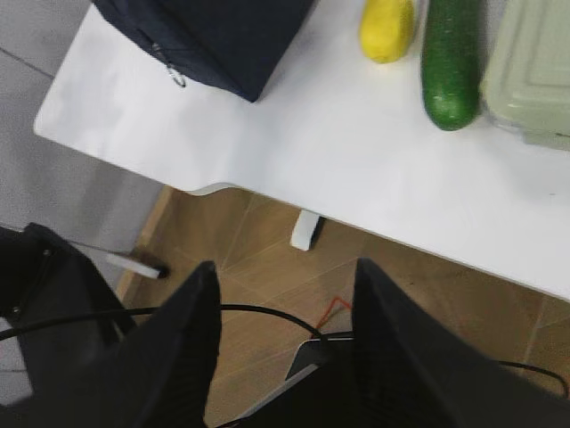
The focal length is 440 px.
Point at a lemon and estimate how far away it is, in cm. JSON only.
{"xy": [386, 26], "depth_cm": 36.7}
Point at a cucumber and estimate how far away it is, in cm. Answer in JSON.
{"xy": [450, 55], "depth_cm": 32.8}
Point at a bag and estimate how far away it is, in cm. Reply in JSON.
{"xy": [228, 45], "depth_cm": 41.1}
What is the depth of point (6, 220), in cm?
121.2
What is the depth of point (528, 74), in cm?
27.3
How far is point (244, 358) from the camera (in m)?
1.336
